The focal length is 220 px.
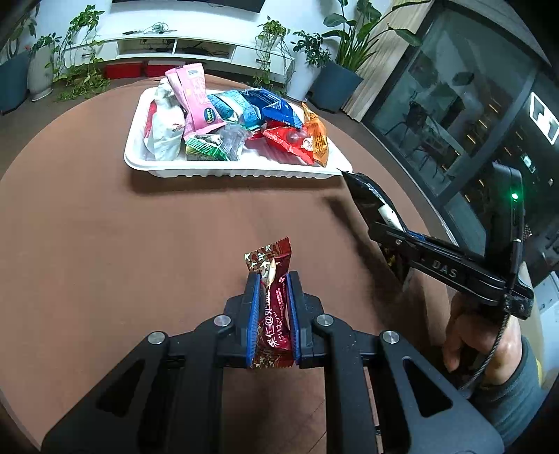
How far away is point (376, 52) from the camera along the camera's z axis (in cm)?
183.3

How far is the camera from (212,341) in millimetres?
62

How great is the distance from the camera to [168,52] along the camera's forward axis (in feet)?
4.602

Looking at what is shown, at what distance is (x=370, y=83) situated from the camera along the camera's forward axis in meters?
2.215

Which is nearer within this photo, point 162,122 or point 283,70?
point 162,122

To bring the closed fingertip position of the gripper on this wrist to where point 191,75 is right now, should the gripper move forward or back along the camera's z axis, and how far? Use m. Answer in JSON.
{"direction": "forward", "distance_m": 0.094}

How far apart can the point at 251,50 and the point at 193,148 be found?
2.162m

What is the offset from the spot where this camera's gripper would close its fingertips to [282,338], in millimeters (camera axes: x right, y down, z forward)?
(4, 17, -41)

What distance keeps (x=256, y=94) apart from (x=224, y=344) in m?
0.305

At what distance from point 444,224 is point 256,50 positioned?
9.249ft

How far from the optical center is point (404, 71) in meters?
2.094

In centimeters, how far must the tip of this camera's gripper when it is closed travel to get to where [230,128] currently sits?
19.3

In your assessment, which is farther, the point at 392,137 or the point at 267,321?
the point at 392,137

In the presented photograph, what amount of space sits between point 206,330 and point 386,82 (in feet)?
11.452

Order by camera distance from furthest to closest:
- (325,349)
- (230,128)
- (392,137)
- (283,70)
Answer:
1. (392,137)
2. (283,70)
3. (230,128)
4. (325,349)

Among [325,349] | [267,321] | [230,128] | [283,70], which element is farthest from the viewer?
[283,70]

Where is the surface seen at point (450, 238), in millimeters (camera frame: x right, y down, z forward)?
(2015, 154, 1857)

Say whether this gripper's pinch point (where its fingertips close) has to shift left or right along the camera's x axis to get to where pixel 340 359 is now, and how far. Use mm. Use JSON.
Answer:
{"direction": "right", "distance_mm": 21}

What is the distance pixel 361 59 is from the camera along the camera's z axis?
5.902 ft

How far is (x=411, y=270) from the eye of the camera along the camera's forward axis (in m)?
0.159

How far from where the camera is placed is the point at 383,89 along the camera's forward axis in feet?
7.929

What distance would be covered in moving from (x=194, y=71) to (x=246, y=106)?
94 millimetres

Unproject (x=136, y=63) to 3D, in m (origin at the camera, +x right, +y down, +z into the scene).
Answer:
(-1.328, -1.565, 1.330)

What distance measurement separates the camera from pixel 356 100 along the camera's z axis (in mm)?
2432

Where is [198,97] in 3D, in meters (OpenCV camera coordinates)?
(-0.091, -0.154, 0.218)

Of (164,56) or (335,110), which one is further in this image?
(335,110)

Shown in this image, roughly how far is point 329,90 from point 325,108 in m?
0.265
